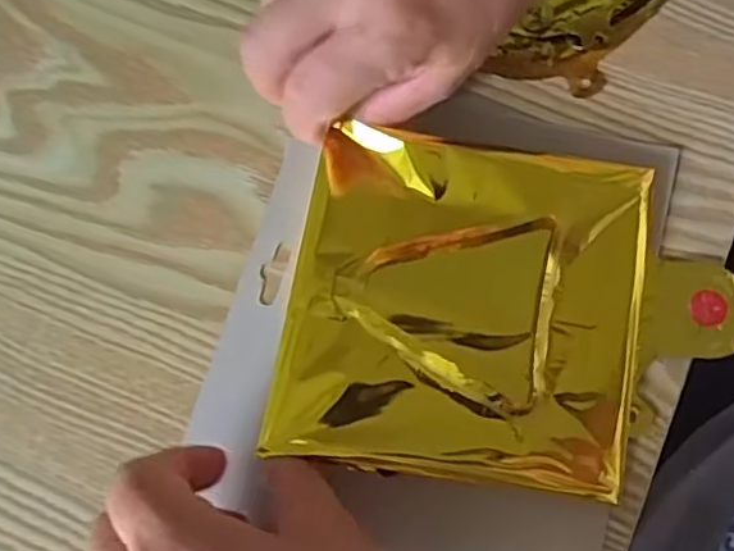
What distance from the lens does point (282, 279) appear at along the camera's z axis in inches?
12.46

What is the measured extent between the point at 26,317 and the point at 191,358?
0.225 ft

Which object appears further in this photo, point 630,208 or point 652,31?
point 652,31

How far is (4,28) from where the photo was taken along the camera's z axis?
374 mm

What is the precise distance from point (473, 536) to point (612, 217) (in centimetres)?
13.6

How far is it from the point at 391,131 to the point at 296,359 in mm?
97

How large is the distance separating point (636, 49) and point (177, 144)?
0.685 feet

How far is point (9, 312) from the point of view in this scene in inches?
12.94

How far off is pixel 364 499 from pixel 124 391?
10.4 centimetres

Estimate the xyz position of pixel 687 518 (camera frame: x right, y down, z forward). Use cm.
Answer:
(17.3, 13.1, 37.0)

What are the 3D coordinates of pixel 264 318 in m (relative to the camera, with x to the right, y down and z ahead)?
(-0.038, 0.018, 0.312)

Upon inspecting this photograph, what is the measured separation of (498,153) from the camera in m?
0.301

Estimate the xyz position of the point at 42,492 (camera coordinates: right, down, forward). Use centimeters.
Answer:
(-11.8, 8.3, 30.4)

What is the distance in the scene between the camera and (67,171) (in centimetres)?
34.7

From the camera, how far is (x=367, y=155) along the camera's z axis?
30.2 cm

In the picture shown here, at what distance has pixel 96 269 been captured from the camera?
1.083ft

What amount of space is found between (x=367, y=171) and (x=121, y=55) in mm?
137

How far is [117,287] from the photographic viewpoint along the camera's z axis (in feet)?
1.071

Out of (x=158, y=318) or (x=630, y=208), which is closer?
(x=630, y=208)

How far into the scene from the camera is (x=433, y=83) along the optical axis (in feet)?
0.959
